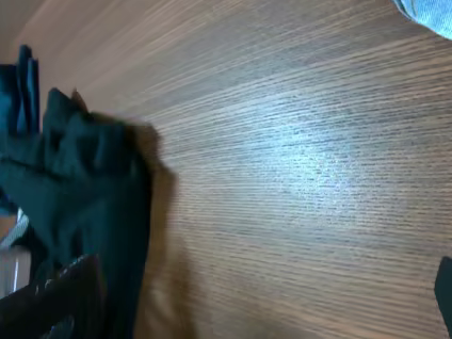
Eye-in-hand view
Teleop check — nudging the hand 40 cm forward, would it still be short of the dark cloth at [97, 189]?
no
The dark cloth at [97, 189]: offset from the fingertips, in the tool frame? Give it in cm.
left: 15.8 cm; down: 8.7 cm; forward: 18.3 cm
